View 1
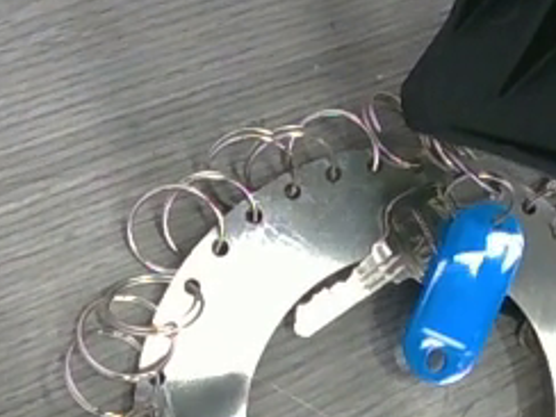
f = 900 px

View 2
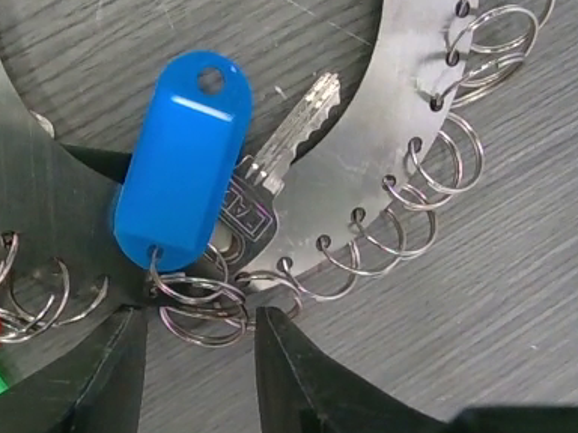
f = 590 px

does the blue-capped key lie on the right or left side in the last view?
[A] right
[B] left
B
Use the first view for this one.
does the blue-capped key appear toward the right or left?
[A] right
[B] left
A
